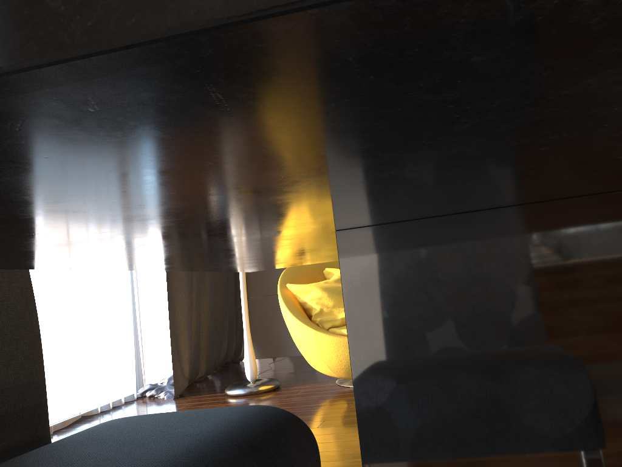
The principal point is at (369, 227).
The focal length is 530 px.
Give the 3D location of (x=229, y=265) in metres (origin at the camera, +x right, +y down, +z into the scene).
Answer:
(-0.24, 0.06, 0.93)

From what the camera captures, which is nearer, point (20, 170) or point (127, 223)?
point (20, 170)

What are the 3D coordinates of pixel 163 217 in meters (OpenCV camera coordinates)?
(-0.15, -0.01, 0.38)

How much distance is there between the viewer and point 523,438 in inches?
21.3

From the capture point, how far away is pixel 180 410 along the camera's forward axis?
3.54 meters

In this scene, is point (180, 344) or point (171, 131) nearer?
point (171, 131)

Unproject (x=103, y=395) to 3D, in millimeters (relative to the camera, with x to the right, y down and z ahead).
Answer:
(-1893, 1188, 3797)

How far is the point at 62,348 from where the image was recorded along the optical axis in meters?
3.37

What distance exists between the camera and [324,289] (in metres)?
3.69

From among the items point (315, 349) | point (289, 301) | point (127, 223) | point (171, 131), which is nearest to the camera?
point (171, 131)

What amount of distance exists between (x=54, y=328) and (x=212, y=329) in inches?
69.5

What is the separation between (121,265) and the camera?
698 mm

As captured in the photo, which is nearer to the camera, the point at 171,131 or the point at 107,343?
the point at 171,131

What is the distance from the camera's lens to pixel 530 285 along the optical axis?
0.55 meters

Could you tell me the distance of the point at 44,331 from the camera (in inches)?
128

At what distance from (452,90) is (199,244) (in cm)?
44

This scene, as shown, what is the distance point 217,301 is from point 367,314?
5.00 meters

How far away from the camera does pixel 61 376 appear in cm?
335

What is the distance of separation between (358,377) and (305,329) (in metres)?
2.89

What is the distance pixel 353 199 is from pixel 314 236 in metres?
0.24

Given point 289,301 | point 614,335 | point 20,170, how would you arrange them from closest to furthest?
point 20,170 < point 614,335 < point 289,301

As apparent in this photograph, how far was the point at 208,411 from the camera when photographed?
0.84 m

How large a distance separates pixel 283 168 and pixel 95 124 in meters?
0.11
